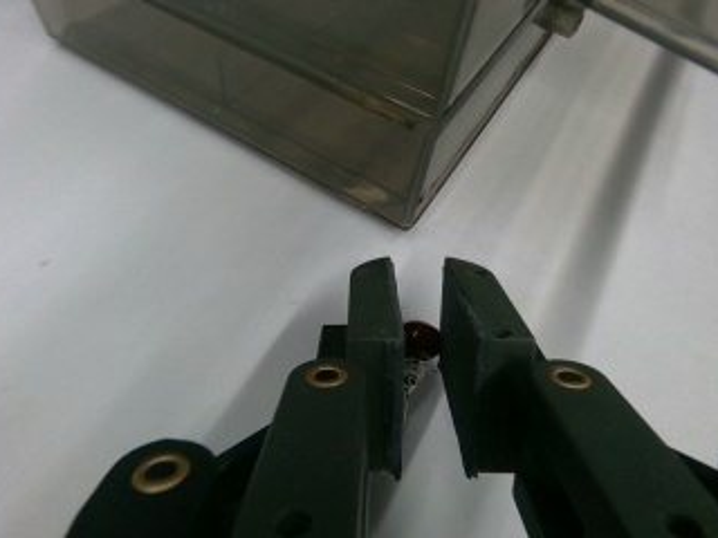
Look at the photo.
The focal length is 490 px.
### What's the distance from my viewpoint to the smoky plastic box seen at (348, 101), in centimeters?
10.9

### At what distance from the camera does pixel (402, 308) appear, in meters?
0.109

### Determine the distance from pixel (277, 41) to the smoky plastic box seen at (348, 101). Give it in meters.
0.021

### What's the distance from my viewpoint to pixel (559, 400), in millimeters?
62

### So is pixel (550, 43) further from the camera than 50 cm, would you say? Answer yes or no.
no

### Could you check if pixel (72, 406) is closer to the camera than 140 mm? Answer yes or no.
yes

